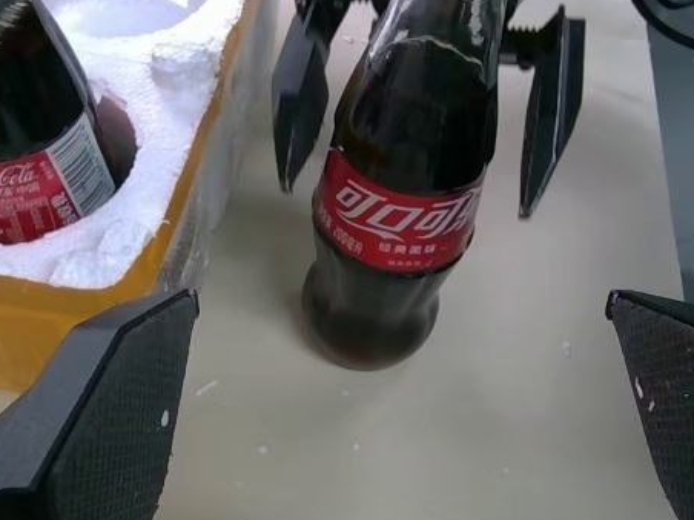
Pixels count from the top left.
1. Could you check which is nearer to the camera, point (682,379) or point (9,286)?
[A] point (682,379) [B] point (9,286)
A
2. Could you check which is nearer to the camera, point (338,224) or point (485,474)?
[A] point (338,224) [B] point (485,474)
A
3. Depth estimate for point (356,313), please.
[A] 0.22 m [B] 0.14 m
A
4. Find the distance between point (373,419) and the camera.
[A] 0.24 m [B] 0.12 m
A
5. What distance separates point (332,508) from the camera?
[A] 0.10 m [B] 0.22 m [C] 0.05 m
B
